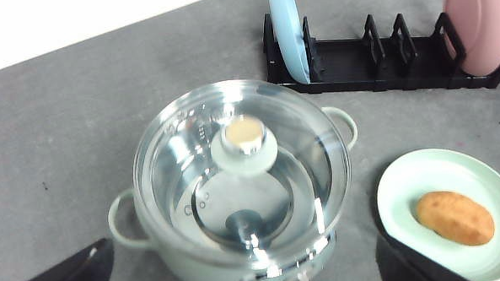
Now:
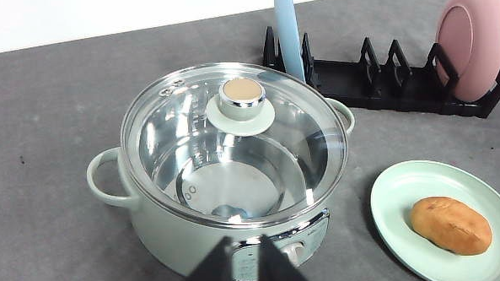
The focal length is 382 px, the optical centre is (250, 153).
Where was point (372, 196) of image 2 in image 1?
[379, 192]
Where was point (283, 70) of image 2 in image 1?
[284, 66]
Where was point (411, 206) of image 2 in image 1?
[417, 198]
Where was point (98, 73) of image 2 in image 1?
[101, 81]
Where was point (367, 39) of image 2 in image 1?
[370, 15]
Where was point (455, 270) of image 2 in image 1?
[459, 260]
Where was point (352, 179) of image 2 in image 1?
[358, 173]
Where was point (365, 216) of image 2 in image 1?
[373, 211]
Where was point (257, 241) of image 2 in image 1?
[270, 276]
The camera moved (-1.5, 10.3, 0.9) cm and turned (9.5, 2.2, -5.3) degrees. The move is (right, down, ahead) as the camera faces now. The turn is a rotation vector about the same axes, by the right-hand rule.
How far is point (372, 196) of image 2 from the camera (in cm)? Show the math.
In image 1: (379, 192)
Lens distortion: small
Without the rotation = (379, 192) rotated by (-9.5, -2.2, 5.3) degrees = (360, 268)
Parallax in y = 268 - 196 = 72 px
Pixels from centre = 268 - 153 = 115 px
Depth = (focal length × move down - pixels from centre × move ahead) / parallax = (382 × 10.3 - 115 × 0.9) / 72 = (3934.6 - 103.5) / 72 = 3831.1 / 72 = 53.2 cm
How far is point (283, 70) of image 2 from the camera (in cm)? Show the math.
In image 1: (284, 66)
Lens distortion: small
Without the rotation = (284, 66) rotated by (-9.5, -2.2, 5.3) degrees = (273, 134)
Parallax in y = 134 - 70 = 64 px
Pixels from centre = 134 - 153 = -19 px
Depth = (focal length × move down - pixels from centre × move ahead) / parallax = (382 × 10.3 - (-19) × 0.9) / 64 = (3934.6 - (-17.1)) / 64 = 3951.7 / 64 = 61.7 cm
